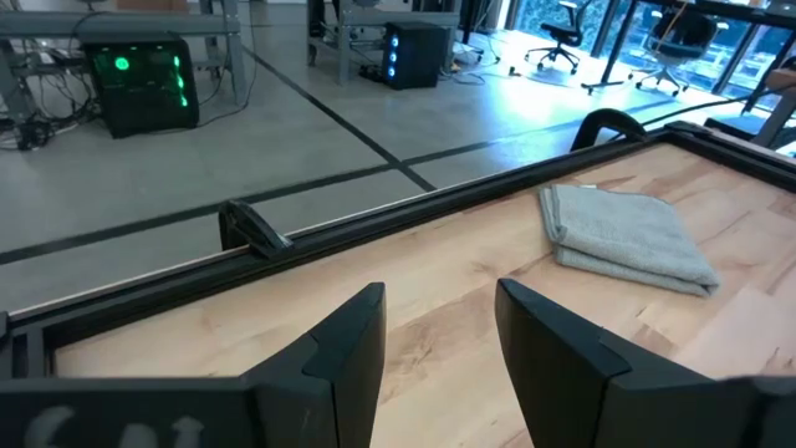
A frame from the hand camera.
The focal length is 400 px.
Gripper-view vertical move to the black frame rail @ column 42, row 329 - down
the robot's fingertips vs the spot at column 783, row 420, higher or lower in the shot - higher
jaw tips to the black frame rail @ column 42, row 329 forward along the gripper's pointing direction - 108 mm
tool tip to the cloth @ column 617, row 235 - 355 mm
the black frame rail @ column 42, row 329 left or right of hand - left
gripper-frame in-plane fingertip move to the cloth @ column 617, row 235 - right by 204 mm and down by 88 mm
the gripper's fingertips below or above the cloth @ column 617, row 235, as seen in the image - below
